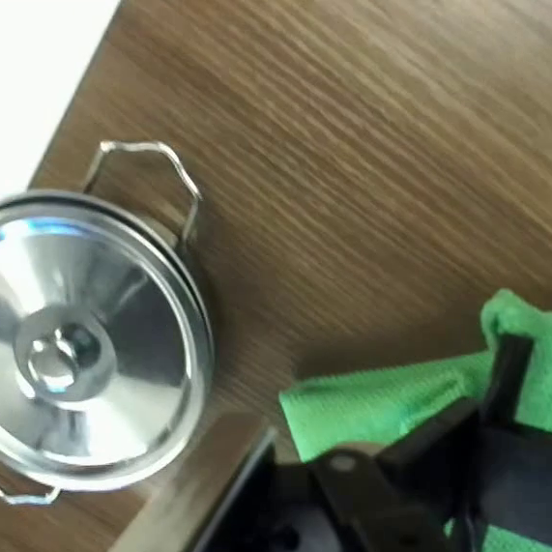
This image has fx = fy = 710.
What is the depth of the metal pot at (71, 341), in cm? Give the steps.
True span ≈ 10.5 cm
Edge pixels: (57, 191), (83, 490)
Span in pixels = √((83 − 57)² + (490 − 191)²) = 300 px
Depth = focal length × true span / span in pixels = 710 × 10.5 / 300 = 24.9 cm
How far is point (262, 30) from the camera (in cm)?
23.0
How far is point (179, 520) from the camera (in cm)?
10.5
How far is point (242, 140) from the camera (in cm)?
24.1
